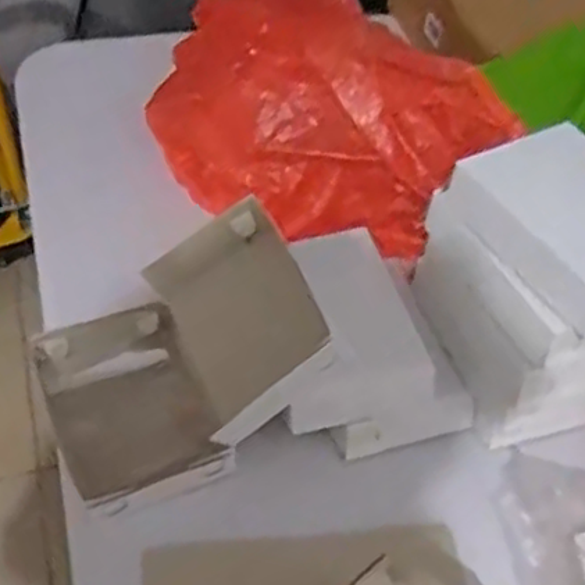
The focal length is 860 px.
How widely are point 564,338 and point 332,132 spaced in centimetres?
29.7

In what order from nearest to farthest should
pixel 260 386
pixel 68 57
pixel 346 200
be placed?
pixel 260 386 < pixel 346 200 < pixel 68 57

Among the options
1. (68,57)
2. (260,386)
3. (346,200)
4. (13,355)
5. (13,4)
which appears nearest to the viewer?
(260,386)

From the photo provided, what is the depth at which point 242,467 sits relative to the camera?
67.6 cm

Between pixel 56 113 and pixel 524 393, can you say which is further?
pixel 56 113

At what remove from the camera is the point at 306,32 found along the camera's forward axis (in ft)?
2.54

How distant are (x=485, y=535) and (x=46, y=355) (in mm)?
382

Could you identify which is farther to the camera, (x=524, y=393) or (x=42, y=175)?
(x=42, y=175)

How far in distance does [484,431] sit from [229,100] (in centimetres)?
38.3

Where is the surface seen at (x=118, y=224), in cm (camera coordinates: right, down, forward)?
(-17.6, -6.9, 87.5)

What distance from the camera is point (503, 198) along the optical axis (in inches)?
24.41

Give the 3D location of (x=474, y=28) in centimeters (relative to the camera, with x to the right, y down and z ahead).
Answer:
(21.4, -31.0, 102.0)

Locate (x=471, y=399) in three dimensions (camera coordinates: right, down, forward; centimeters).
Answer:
(14.9, 8.9, 71.2)

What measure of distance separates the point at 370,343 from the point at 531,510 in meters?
0.19

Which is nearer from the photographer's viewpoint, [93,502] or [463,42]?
[93,502]

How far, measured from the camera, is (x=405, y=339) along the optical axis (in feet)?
2.13

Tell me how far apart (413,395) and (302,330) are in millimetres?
122

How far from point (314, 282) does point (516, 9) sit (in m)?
0.52

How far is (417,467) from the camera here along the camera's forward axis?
69.6cm

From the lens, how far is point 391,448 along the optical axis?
70.0 cm

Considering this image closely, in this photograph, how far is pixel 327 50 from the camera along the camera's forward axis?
2.501 feet

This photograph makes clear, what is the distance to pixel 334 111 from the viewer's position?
77.6cm

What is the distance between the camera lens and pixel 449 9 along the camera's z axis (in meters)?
1.02
